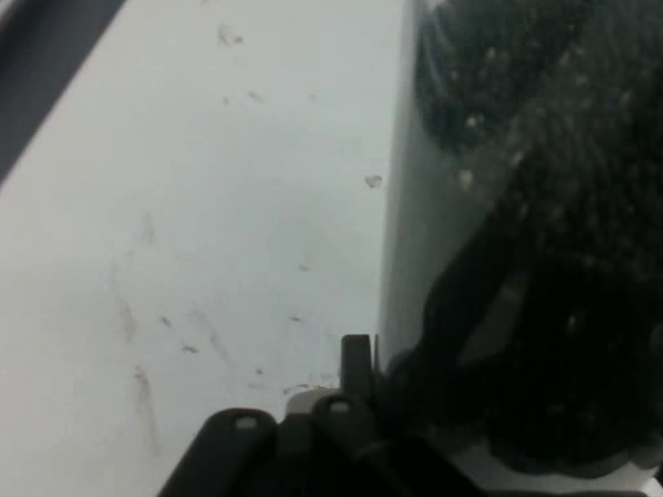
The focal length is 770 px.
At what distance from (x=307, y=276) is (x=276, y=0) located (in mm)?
174

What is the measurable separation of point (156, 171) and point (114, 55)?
0.259ft

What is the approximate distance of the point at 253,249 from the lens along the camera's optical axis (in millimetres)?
308

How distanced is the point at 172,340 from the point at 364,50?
177 mm

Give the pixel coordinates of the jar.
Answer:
(568, 217)

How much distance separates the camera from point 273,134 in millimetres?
345

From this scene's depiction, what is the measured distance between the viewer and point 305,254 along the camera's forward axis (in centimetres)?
30.6

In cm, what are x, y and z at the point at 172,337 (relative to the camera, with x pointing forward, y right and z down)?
(28.5, -5.7, 3.2)

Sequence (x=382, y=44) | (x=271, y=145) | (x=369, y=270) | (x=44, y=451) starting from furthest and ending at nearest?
(x=382, y=44) > (x=271, y=145) > (x=369, y=270) > (x=44, y=451)

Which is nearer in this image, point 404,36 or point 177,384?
point 177,384

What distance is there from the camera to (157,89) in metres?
0.361

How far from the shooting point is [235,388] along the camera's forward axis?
27.2cm

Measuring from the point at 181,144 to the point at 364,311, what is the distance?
11.6cm

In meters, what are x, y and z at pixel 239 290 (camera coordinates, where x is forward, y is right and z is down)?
(0.296, -0.035, 0.016)

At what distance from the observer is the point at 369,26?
1.280 ft

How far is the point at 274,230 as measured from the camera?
313 millimetres

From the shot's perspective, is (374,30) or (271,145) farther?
(374,30)

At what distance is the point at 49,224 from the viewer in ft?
1.035
